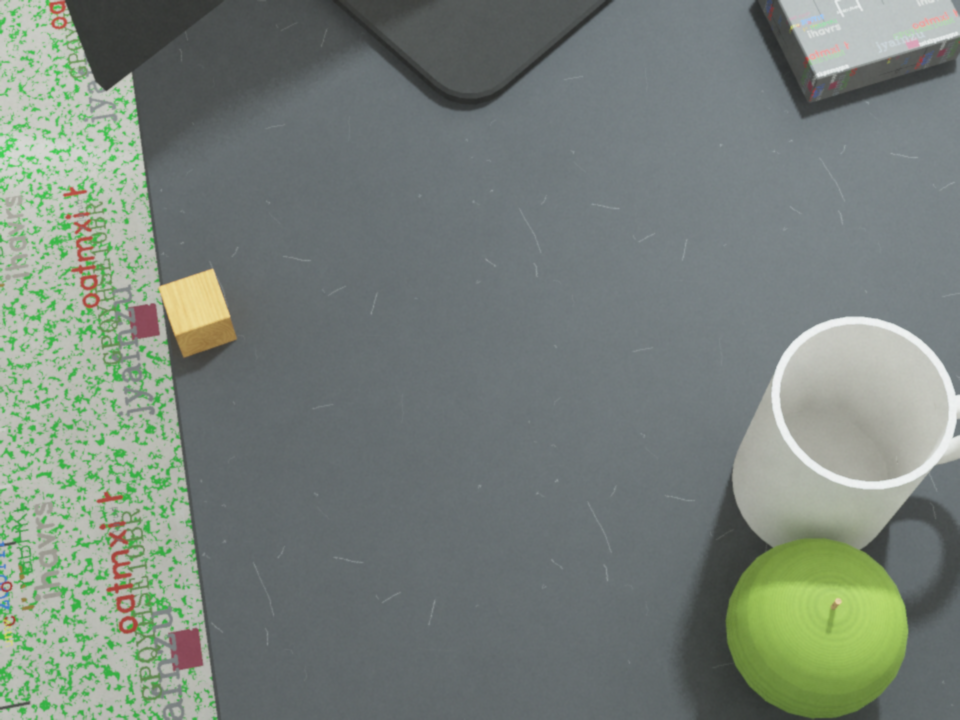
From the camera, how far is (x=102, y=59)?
0.730 meters

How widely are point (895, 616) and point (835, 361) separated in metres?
0.120

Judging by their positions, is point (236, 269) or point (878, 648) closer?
point (878, 648)

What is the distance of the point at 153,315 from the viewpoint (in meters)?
1.609

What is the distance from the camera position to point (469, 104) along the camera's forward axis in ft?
2.885

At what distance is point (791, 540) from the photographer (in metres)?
0.765

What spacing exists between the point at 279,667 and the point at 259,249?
219mm

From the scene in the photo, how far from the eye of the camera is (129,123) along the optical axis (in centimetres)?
169.3

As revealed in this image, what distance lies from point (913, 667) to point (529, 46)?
0.379 metres

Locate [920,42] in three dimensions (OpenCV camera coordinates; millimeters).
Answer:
(235, -169, 868)

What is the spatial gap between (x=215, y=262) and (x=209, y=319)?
2.09 inches

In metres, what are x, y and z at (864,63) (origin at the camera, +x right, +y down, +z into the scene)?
(0.204, -0.157, 0.863)

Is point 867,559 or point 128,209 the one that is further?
point 128,209

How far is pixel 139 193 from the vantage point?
5.450ft

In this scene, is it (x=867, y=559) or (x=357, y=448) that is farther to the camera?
(x=357, y=448)

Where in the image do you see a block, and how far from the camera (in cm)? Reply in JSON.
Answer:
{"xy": [197, 313], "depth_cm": 79.9}

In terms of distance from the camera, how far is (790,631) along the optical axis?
0.699 meters

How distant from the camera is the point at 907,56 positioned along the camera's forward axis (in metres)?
0.871
